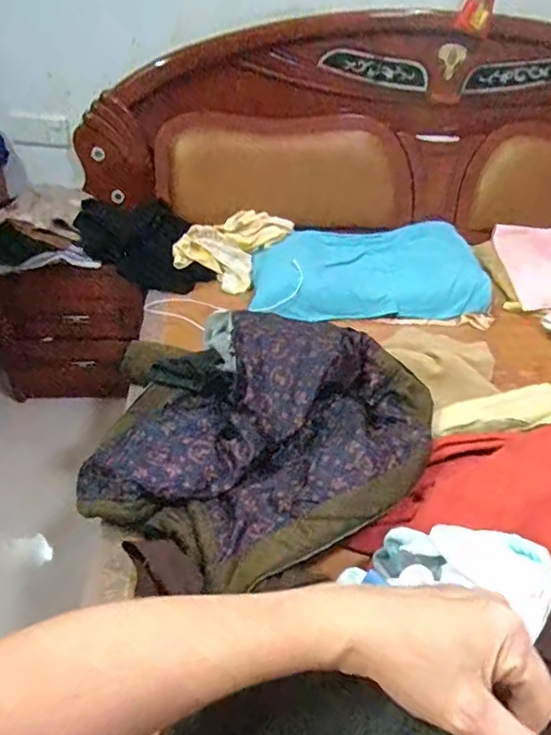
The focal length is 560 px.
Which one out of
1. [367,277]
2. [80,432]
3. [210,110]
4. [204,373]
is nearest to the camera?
[204,373]

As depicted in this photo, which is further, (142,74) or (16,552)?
(16,552)

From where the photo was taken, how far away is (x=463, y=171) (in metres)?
1.778

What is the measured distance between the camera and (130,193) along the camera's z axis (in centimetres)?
173.1

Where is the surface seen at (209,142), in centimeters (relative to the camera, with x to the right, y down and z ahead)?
(-19.9, -68.2, 169.3)

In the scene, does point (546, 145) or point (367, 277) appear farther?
point (546, 145)

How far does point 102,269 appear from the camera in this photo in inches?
65.42

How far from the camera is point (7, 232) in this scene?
1.498 metres

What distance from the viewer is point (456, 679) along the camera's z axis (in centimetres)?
27.0

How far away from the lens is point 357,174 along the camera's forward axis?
1801 millimetres

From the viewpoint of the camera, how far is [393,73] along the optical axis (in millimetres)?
1688

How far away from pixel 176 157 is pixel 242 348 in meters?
0.976

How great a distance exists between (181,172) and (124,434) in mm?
986

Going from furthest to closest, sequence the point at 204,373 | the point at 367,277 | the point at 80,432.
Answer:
the point at 80,432
the point at 367,277
the point at 204,373

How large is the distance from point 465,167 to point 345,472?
52.02 inches

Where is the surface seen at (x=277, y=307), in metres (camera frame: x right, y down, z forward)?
(0.006, -0.159, 1.482)

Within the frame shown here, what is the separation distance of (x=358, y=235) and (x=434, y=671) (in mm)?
1476

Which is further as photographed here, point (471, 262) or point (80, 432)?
point (80, 432)

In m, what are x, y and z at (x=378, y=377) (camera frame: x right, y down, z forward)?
(0.188, 0.018, 1.022)

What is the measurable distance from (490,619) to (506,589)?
0.482 metres

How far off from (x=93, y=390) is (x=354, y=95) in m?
1.266

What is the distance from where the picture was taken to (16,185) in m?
1.757

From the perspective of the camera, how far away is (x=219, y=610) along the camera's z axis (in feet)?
0.998
